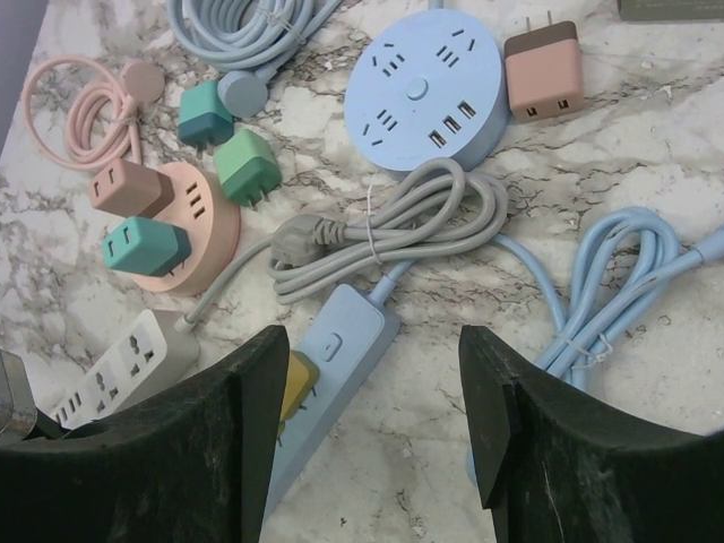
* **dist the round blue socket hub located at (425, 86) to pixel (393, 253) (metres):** 0.106
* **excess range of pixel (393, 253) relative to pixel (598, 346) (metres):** 0.060
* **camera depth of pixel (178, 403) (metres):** 0.090
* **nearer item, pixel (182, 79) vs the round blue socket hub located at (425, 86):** round blue socket hub located at (425, 86)
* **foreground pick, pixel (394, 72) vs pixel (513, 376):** pixel (513, 376)
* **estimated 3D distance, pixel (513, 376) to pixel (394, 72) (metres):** 0.267
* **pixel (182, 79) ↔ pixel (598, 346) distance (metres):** 0.430
